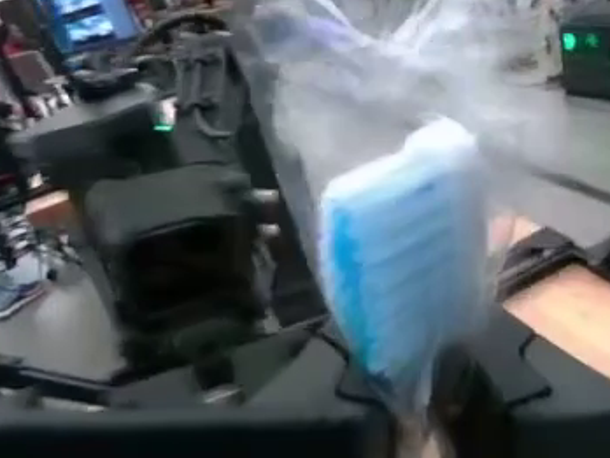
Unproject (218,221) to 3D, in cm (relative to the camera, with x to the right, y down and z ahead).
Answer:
(-3.3, -0.3, 22.4)

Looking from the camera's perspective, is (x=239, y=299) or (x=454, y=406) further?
(x=239, y=299)

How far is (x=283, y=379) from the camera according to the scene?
2.51 inches

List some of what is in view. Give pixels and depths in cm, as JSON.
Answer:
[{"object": "small blue-and-white tube", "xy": [407, 255], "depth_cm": 6.9}]

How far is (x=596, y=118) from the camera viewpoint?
3.26 meters

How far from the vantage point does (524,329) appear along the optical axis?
7.6 cm

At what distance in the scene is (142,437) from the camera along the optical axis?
0.04 m

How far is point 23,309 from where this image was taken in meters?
3.12

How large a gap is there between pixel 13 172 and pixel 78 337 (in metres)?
1.07

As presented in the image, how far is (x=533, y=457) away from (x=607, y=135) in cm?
344.9

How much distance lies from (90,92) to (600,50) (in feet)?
12.14

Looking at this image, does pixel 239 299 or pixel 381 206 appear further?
pixel 239 299

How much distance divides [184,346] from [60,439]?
19.5 centimetres

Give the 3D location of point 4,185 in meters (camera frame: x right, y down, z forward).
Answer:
(-0.949, -0.144, 1.894)

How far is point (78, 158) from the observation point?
0.26 m

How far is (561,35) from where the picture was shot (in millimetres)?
3455

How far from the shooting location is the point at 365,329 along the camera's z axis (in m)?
0.07

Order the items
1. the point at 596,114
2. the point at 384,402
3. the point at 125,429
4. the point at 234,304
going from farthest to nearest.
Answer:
the point at 596,114 > the point at 234,304 > the point at 384,402 > the point at 125,429
